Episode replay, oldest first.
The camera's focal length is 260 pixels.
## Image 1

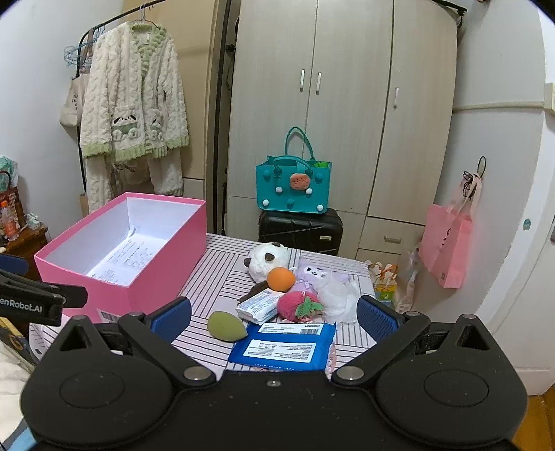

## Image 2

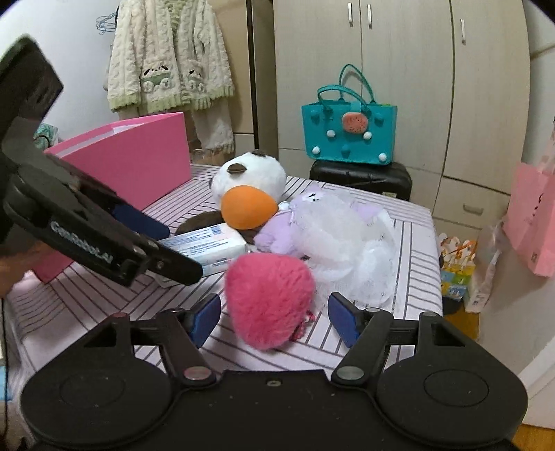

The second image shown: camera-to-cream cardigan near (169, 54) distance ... 78.6 cm
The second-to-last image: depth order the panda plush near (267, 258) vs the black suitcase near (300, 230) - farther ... the black suitcase
